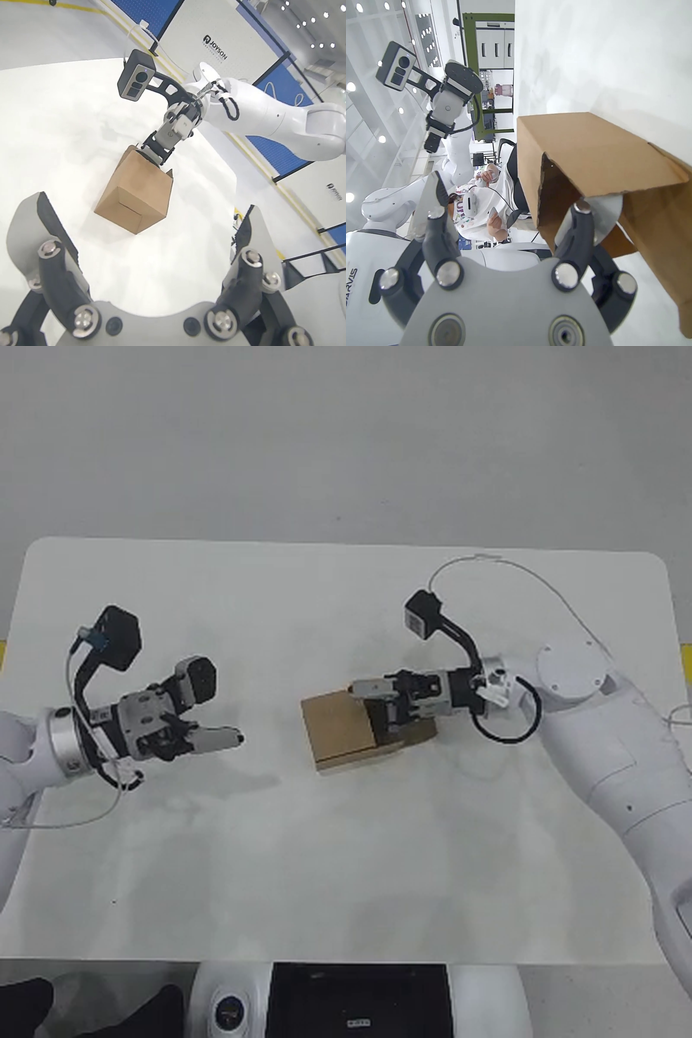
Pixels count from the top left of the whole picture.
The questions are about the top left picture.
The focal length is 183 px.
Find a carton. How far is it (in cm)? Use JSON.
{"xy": [136, 192], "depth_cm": 24.1}
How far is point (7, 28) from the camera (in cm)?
118.2
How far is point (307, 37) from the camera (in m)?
3.25
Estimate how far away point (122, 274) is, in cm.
26.1
